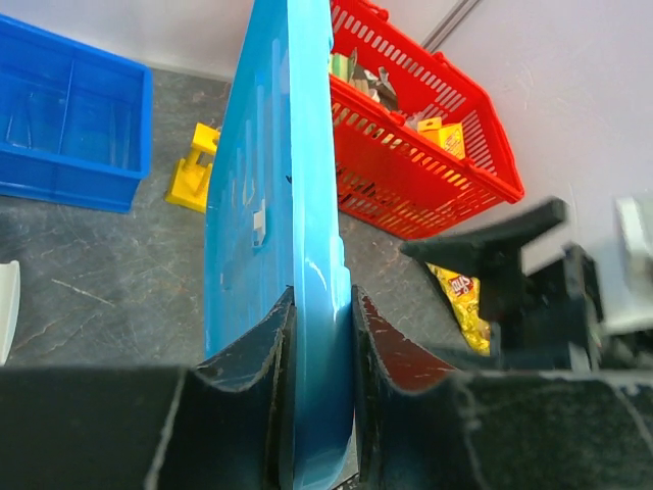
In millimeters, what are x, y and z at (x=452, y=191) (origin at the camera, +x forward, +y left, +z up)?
(689, -207, 94)

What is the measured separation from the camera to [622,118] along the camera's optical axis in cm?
68.6

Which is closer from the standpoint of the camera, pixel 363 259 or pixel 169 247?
pixel 169 247

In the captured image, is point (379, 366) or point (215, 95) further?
point (215, 95)

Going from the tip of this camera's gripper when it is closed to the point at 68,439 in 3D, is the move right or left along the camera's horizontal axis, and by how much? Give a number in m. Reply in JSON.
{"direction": "left", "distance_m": 0.018}

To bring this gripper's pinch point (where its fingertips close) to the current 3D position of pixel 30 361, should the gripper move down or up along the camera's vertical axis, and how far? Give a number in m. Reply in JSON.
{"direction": "down", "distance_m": 0.094}

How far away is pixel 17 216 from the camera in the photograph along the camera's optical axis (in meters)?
0.444

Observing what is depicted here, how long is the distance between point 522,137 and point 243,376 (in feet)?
2.890

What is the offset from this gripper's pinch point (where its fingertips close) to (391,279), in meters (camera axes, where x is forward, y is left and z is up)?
(0.603, -0.112, -0.042)

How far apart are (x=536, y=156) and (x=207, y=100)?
64.4cm

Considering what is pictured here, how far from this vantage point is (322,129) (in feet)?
0.445

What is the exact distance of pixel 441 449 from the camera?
1.36 inches

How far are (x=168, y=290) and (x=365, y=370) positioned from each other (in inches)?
18.81

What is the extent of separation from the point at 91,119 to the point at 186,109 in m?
0.158

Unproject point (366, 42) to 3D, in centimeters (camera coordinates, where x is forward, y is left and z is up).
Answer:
(76.1, -6.6, 39.0)

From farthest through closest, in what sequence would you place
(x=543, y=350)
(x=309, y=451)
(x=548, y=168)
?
(x=548, y=168), (x=543, y=350), (x=309, y=451)

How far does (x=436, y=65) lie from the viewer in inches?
31.54

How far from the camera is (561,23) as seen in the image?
29.19 inches

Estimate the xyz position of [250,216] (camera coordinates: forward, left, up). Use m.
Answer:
(0.229, 0.047, 0.017)

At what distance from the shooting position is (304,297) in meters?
0.120

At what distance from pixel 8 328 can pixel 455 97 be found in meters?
0.850

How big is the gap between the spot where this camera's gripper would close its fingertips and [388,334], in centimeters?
5.3

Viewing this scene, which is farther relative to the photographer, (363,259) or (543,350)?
(363,259)

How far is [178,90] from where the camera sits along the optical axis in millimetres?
680

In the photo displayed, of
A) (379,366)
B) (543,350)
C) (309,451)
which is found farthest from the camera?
(543,350)

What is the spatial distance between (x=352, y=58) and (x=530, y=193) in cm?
46.3

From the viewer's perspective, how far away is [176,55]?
2.325ft
